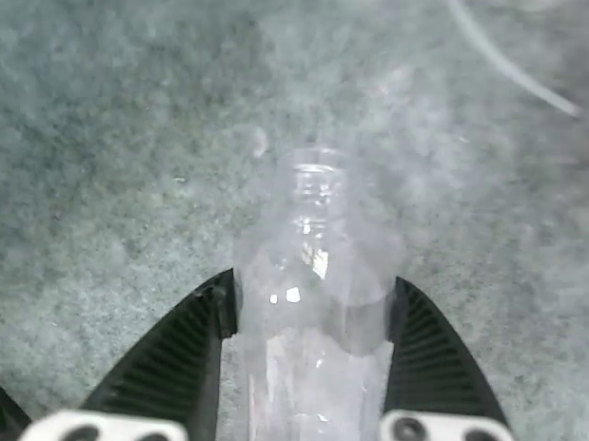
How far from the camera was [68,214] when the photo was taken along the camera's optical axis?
0.510 ft

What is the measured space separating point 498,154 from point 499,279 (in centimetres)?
5.1

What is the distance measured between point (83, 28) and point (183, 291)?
3.77 inches

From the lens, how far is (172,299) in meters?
0.170

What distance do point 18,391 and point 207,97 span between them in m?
0.154

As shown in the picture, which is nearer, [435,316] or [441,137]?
[435,316]

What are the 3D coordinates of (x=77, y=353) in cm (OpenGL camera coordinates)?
(-9.0, -5.5, -18.0)

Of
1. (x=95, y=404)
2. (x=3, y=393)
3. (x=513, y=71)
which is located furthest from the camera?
(x=3, y=393)

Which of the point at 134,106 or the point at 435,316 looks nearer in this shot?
the point at 435,316

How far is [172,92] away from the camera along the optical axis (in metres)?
0.139

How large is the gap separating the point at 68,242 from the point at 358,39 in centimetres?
12.4

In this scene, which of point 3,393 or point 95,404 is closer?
point 95,404

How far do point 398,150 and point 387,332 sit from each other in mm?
61

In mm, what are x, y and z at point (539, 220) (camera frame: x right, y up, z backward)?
(90, 0, -157)

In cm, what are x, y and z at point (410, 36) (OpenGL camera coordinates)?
(3.6, 5.7, -13.3)

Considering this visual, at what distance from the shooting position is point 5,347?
17.8cm

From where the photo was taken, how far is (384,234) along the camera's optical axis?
0.520 feet

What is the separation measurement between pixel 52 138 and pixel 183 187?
4.5cm

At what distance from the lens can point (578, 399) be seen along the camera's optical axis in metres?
0.192

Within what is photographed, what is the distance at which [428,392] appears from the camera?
0.087 m

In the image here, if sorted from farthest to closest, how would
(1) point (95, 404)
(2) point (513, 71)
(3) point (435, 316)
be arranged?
(2) point (513, 71) → (3) point (435, 316) → (1) point (95, 404)

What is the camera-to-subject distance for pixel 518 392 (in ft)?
0.622

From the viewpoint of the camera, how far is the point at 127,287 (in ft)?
0.550
